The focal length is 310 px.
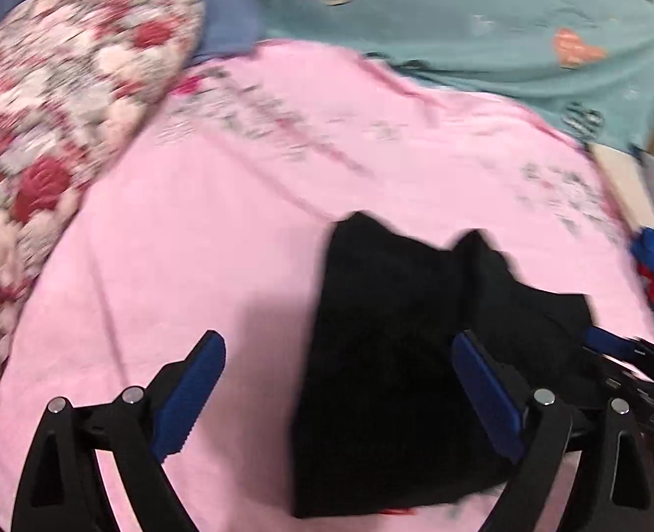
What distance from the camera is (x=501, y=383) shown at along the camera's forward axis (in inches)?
3.02

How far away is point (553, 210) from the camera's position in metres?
0.386

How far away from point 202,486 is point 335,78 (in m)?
0.565

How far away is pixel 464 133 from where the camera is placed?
438 millimetres

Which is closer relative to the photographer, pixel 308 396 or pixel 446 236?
pixel 308 396

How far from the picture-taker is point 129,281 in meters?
0.230

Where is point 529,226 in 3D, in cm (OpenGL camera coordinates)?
(28.1, 5.2, -35.2)

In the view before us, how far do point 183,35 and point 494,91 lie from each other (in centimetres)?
62.8

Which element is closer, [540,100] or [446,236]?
[446,236]

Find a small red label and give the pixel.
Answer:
(397, 511)

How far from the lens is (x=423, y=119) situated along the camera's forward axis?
43.2 centimetres

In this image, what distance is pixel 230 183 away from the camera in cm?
30.8

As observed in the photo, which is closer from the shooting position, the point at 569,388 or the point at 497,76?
the point at 569,388

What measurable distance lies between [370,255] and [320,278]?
45mm

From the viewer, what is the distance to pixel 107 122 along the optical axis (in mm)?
258

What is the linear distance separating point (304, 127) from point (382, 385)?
0.331 metres

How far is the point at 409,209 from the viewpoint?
32.6 cm

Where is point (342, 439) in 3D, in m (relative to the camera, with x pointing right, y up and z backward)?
(0.009, -0.110, -0.170)
